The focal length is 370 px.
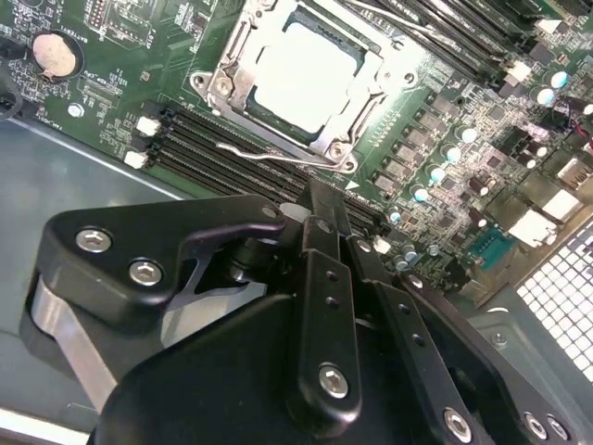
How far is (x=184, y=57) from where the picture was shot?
18.7cm

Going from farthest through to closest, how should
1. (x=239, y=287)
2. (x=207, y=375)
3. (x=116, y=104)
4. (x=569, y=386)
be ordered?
(x=116, y=104) > (x=569, y=386) > (x=239, y=287) > (x=207, y=375)

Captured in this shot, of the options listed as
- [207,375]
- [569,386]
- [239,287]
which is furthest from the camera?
[569,386]

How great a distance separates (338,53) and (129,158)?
0.12 m

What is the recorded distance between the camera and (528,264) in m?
0.21

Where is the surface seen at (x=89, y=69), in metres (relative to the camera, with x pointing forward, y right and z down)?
(0.189, -0.107, -0.079)

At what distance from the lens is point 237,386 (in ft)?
0.20

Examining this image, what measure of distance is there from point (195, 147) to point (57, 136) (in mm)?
76

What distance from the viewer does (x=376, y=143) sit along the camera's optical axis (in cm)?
21.0

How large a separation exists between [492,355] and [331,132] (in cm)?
13.7

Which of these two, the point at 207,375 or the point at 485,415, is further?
the point at 485,415

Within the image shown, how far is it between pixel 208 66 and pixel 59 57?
0.240 feet

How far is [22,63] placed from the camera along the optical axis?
187 mm

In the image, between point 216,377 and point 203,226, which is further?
point 203,226

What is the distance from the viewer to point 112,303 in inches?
2.58

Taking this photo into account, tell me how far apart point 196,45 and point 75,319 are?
0.16 meters

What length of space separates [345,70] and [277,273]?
4.72 inches

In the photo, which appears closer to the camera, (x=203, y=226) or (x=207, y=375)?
(x=207, y=375)

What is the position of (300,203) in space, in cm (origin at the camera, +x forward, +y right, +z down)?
(15.3, 0.2, -0.7)

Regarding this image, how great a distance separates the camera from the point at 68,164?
208 millimetres

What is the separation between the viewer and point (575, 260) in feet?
0.63

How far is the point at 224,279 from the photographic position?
10.8cm

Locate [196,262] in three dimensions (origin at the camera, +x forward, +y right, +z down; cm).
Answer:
(9.3, -2.5, 1.1)
